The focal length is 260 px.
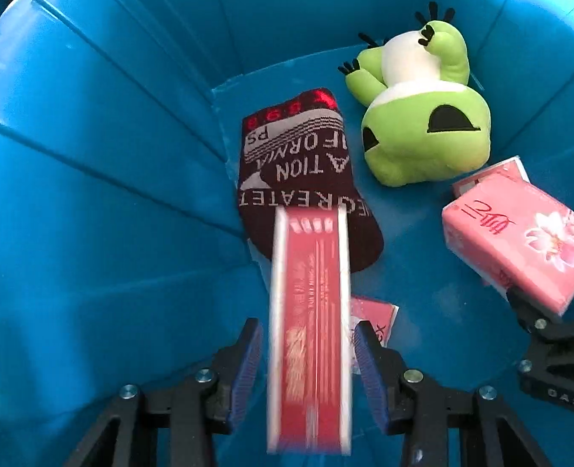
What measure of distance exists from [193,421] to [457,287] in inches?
8.81

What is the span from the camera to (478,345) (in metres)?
0.175

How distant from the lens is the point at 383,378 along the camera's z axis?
0.225 ft

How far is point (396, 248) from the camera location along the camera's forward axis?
8.18 inches

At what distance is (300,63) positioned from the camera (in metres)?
0.256

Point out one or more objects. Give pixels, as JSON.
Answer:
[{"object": "long red box", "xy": [309, 278]}, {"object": "blue bin", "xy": [94, 184]}, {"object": "small pink packet", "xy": [374, 317]}, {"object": "green plush frog", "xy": [421, 121]}]

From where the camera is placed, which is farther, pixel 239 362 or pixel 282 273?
pixel 282 273

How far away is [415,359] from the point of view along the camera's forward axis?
18.8cm

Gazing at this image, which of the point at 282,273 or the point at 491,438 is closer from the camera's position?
the point at 491,438

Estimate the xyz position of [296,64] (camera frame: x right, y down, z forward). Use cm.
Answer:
(0.7, -19.6, 25.7)

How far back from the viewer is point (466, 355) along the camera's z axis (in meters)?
0.176

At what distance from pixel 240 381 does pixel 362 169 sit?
201 millimetres

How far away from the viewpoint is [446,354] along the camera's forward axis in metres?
0.182

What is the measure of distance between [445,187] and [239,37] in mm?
255

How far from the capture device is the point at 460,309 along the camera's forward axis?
18.7cm

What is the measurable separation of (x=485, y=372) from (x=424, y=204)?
0.569 feet

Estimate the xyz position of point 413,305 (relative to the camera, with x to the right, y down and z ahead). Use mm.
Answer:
(107, 60, 198)

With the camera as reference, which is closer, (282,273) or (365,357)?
(365,357)
